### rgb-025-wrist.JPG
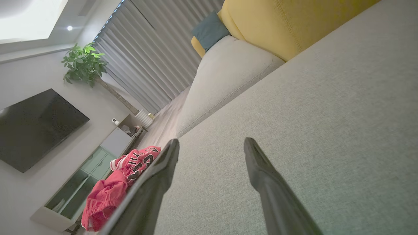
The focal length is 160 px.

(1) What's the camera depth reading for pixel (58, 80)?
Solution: 2.68 meters
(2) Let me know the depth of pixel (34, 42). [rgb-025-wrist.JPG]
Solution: 2.51 meters
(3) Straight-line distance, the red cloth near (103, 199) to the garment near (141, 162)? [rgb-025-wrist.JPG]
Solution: 0.16 meters
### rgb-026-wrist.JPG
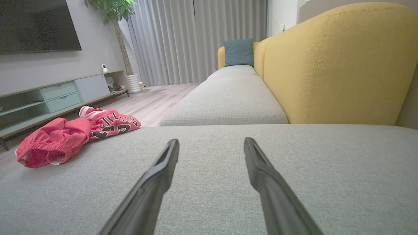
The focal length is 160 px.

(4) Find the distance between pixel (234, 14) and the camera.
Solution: 3.17 meters
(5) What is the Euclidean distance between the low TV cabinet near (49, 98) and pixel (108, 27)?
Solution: 2.03 meters
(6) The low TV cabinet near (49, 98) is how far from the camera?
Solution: 1.79 meters
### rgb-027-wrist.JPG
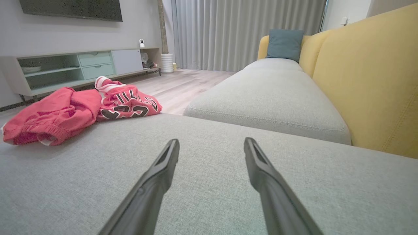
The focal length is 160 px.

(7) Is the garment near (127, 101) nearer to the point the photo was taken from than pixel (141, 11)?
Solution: yes
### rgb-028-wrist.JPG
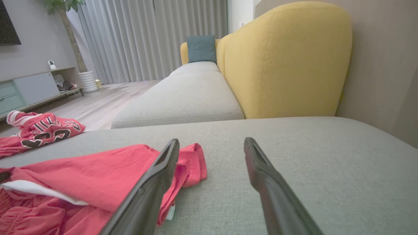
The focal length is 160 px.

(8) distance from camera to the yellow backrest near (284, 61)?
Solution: 0.48 meters
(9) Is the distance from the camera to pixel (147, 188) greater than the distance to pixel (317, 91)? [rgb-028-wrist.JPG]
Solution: no
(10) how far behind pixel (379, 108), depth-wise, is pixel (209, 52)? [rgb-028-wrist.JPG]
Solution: 2.12 meters
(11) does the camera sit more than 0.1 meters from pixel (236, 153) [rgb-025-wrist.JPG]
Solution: yes
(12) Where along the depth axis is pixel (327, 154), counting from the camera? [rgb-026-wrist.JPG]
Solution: 0.29 meters
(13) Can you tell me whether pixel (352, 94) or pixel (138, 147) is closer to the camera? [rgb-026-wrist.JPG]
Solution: pixel (138, 147)
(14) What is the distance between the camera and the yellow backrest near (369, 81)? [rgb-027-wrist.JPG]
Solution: 0.45 meters
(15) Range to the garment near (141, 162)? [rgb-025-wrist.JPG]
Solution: 0.55 meters
